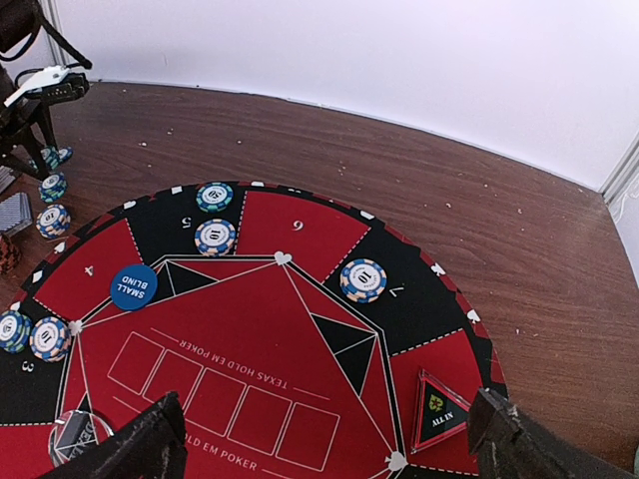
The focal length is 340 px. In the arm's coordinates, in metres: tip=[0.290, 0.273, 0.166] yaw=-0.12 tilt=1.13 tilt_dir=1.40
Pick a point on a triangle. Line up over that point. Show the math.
Triangle: at (353, 359)
Where the gripper would land: (310, 454)
Gap right in the picture ≈ 0.034 m
Gap up in the picture ≈ 0.076 m
Picture right, in the arm's axes = (cos(yaw), sin(yaw)) = (cos(-0.12), sin(-0.12)) = (0.993, -0.120)
Picture up, in the arm's axes = (-sin(yaw), cos(yaw)) = (0.120, 0.993)
Move = gap right × picture right + gap up × picture up = 0.034 × (0.993, -0.120) + 0.076 × (0.120, 0.993) = (0.043, 0.071) m
New position = tip + move = (0.290, 0.273) + (0.043, 0.071) = (0.333, 0.344) m
Distance to move = √(0.043² + 0.071²) = 0.083 m
Lined up before moving (within 0.02 m)? 0.083 ≥ 0.02, so no
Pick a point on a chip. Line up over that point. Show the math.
Chip: at (362, 276)
Where the gripper would land: (310, 454)
Gap right in the picture ≈ 0.044 m
Gap up in the picture ≈ 0.149 m
Picture right, in the arm's axes = (cos(yaw), sin(yaw)) = (cos(-0.12), sin(-0.12)) = (0.993, -0.120)
Picture up, in the arm's axes = (-sin(yaw), cos(yaw)) = (0.120, 0.993)
Move = gap right × picture right + gap up × picture up = 0.044 × (0.993, -0.120) + 0.149 × (0.120, 0.993) = (0.062, 0.143) m
New position = tip + move = (0.290, 0.273) + (0.062, 0.143) = (0.352, 0.416) m
Distance to move = √(0.062² + 0.143²) = 0.156 m
Lined up before moving (within 0.02 m)? 0.156 ≥ 0.02, so no
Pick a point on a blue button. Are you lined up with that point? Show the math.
Blue button: at (134, 286)
Where the gripper would land: (310, 454)
Gap right in the picture ≈ -0.162 m
Gap up in the picture ≈ 0.126 m
Picture right, in the arm's axes = (cos(yaw), sin(yaw)) = (cos(-0.12), sin(-0.12)) = (0.993, -0.120)
Picture up, in the arm's axes = (-sin(yaw), cos(yaw)) = (0.120, 0.993)
Move = gap right × picture right + gap up × picture up = -0.162 × (0.993, -0.120) + 0.126 × (0.120, 0.993) = (-0.146, 0.145) m
New position = tip + move = (0.290, 0.273) + (-0.146, 0.145) = (0.144, 0.418) m
Distance to move = √((-0.146)² + 0.145²) = 0.206 m
Lined up (within 0.02 m)? 0.206 ≥ 0.02, so no
